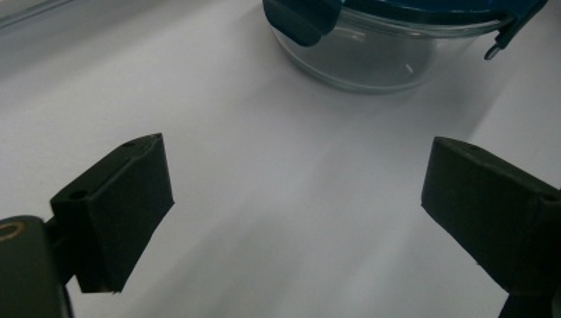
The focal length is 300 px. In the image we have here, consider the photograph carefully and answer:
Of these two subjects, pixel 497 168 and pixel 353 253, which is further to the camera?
pixel 353 253

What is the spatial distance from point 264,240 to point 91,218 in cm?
8.2

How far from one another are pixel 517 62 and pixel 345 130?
5.95 inches

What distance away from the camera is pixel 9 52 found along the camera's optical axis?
0.18 meters

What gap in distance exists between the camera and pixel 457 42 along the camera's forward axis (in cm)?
22.2

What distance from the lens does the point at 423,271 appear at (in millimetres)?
133

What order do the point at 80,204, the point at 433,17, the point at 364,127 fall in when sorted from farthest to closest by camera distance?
the point at 364,127, the point at 433,17, the point at 80,204

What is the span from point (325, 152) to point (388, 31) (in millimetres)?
64

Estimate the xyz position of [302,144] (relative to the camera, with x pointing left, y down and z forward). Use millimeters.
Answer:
(-11, -8, 161)

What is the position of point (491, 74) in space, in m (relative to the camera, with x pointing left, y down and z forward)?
(-0.144, -0.058, 0.207)

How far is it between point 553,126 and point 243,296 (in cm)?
20.9

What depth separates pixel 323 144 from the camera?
0.16 metres

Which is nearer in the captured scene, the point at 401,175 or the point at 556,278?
the point at 556,278

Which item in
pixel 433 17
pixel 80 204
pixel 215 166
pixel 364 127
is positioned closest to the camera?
pixel 80 204

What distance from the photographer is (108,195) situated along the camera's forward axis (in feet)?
0.22

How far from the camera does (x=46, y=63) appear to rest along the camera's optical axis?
0.17 meters

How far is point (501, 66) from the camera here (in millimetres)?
213

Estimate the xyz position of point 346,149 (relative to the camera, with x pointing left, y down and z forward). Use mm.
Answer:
(-35, -5, 162)

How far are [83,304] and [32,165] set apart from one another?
2.88 inches

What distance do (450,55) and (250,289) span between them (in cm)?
20.4

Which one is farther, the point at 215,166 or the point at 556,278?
the point at 215,166

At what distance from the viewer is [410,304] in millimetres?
125

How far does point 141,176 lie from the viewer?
8.0 centimetres
